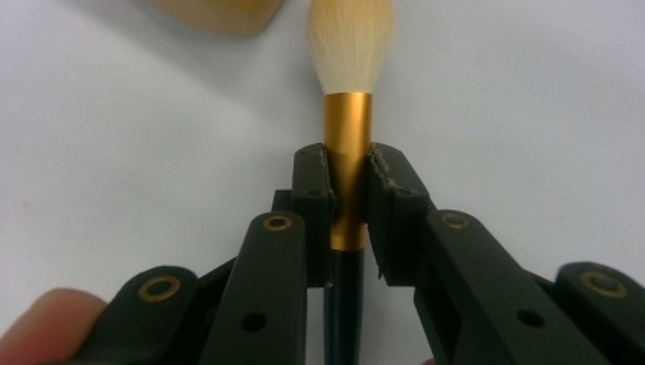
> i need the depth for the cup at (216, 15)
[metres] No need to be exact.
approx. 0.10 metres
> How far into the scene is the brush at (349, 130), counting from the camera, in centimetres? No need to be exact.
approx. 9 centimetres
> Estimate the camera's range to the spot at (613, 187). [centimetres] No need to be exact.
approx. 12 centimetres
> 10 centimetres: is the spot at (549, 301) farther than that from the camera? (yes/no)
no
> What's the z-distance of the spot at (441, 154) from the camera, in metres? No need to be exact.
approx. 0.12 metres
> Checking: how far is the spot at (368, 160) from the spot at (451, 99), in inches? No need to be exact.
approx. 2 inches
